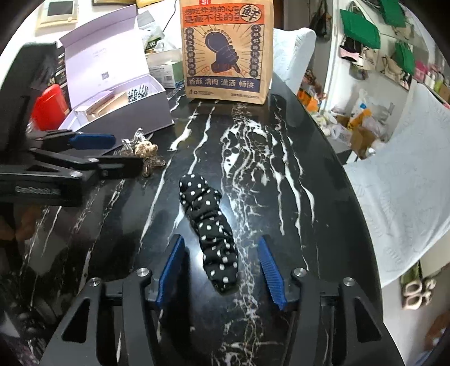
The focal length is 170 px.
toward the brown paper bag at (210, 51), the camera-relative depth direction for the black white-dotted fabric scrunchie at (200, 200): farther
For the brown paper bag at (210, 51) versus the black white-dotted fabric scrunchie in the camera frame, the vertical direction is up.
